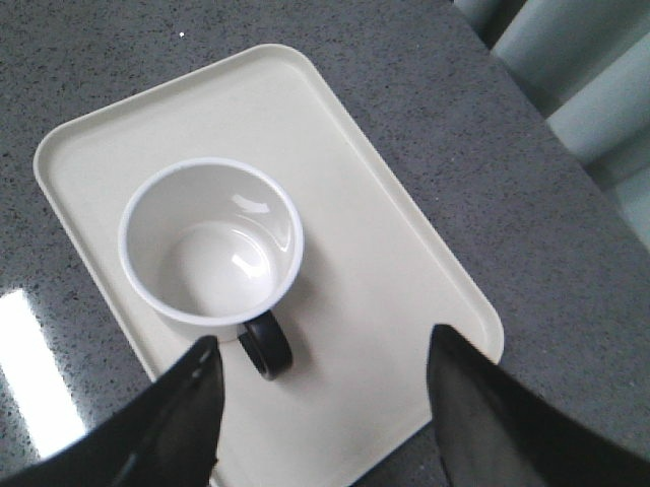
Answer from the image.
To centre the mug located at [211, 240] in the frame, would a right or left pan of the camera help?
Answer: left
Which side, left or right, should the arm veer to deliberately nudge the mug located at [211, 240]?
Answer: left
